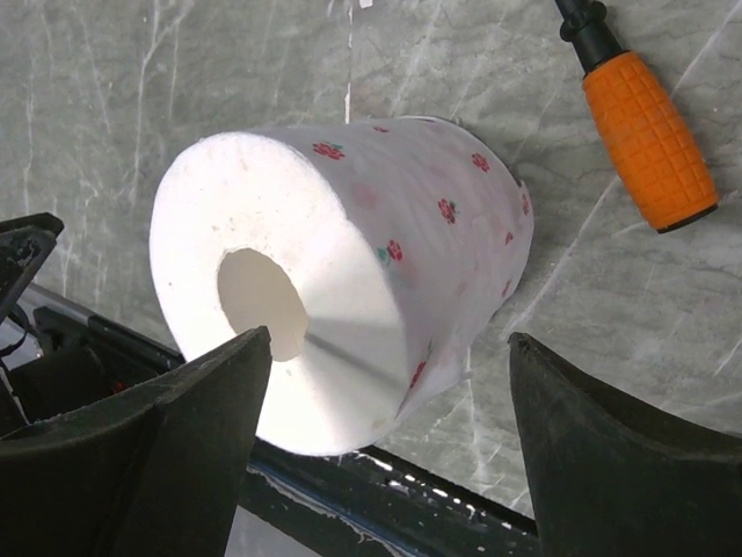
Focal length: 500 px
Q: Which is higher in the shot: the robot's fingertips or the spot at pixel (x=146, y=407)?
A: the robot's fingertips
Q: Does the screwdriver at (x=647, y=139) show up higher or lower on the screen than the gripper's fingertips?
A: higher
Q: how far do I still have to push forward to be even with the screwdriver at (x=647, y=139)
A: 6.5 centimeters
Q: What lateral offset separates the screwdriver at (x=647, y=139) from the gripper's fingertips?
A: 8.8 centimeters right
